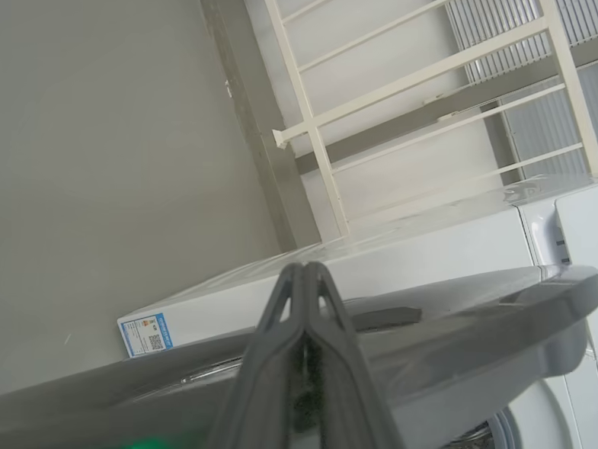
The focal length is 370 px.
- estimated depth of the surface at (94, 148): 82 cm
- real distance the surface at (153, 78) to the surface at (277, 16): 55 cm
- closer to camera (the surface at (153, 78) vs the surface at (277, 16)): The surface at (153, 78)
- d(the surface at (531, 16), the surface at (541, 159)): 47 cm
